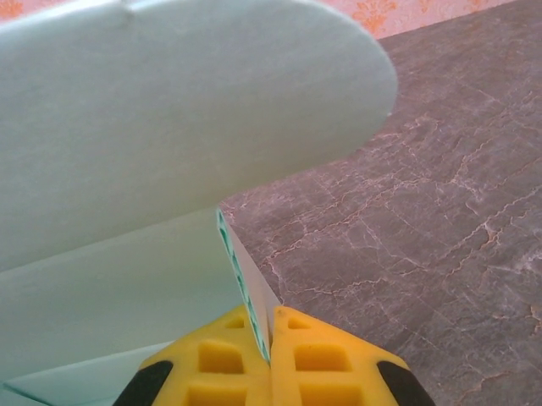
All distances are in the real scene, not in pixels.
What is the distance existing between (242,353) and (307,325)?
0.059ft

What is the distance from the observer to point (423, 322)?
0.174 metres

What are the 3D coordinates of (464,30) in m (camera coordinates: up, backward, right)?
(0.218, -0.420, 0.243)

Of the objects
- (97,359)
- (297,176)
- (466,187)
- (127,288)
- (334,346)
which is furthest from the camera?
(297,176)

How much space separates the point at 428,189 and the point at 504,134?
0.090 metres

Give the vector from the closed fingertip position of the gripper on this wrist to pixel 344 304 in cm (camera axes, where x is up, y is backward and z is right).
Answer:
(-2.5, -9.8, 4.0)

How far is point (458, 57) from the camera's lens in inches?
14.63

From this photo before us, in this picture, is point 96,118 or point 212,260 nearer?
point 96,118

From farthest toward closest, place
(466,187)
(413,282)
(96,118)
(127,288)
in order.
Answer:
(466,187) → (413,282) → (127,288) → (96,118)

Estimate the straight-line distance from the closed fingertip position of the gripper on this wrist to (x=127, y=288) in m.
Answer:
0.044

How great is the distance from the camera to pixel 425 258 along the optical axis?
7.90 inches

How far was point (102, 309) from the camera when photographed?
0.102 m

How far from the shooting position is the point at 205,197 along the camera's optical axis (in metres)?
0.067

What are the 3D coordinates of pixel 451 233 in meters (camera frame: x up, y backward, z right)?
(-0.021, -0.209, 0.113)

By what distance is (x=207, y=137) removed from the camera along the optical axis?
0.181 feet

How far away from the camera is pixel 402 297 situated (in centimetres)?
18.7

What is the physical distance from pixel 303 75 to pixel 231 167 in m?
0.021

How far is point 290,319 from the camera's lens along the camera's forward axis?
83mm

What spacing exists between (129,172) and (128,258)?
35 millimetres

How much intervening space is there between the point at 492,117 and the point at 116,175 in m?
0.320

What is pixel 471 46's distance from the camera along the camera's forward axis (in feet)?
1.252

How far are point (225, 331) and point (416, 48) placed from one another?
0.441m

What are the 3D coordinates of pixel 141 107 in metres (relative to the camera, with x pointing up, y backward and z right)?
(0.014, -0.049, -0.020)

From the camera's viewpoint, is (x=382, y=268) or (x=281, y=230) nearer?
(x=382, y=268)

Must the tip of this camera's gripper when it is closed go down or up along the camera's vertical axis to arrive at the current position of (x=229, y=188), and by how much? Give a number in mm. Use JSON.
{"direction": "up", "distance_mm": 38}

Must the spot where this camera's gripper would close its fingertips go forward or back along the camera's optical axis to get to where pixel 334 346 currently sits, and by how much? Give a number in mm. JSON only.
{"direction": "back", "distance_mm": 23}

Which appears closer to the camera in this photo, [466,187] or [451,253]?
[451,253]
